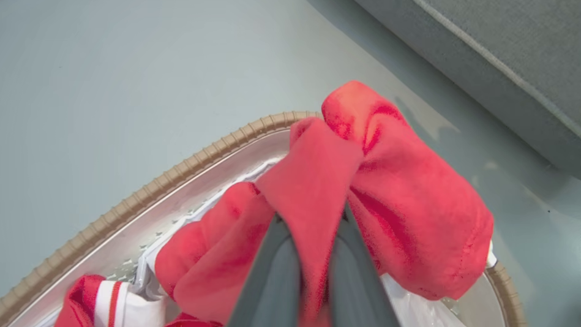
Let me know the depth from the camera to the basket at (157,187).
17 cm
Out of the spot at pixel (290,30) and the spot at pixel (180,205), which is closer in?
The spot at pixel (180,205)
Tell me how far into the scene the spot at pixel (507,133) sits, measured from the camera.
41 cm
